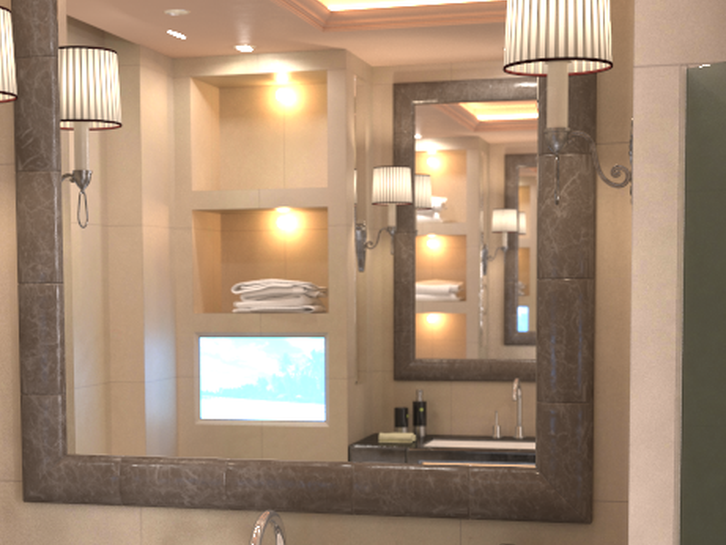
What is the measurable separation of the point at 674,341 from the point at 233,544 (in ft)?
3.93

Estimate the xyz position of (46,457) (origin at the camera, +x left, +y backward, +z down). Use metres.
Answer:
(0.63, -2.73, 0.37)

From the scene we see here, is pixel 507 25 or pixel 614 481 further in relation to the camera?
pixel 614 481

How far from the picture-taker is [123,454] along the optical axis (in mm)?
2717

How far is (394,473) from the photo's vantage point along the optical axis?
2577 millimetres

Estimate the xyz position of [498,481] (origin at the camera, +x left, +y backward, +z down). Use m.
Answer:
(-0.25, -2.53, 0.38)

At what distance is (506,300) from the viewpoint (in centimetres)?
255

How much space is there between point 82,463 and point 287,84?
84 cm

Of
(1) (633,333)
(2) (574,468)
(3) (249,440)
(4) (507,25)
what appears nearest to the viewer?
(1) (633,333)

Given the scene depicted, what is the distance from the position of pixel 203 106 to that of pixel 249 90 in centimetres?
10

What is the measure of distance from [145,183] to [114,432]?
0.49 m

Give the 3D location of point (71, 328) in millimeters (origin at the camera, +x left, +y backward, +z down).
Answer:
(577, -2745, 110)

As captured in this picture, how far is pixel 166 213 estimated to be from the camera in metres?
2.70

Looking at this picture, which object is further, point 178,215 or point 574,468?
point 178,215

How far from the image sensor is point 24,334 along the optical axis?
275 cm

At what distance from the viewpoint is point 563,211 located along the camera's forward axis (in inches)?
98.6

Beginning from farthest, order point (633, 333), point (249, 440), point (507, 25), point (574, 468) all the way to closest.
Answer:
1. point (249, 440)
2. point (574, 468)
3. point (507, 25)
4. point (633, 333)

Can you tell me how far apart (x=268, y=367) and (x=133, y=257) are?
1.14ft

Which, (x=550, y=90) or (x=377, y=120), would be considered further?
(x=377, y=120)

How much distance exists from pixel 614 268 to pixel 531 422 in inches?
12.3

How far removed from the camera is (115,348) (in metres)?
2.72

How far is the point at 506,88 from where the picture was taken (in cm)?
255

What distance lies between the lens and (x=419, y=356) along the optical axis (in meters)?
2.58
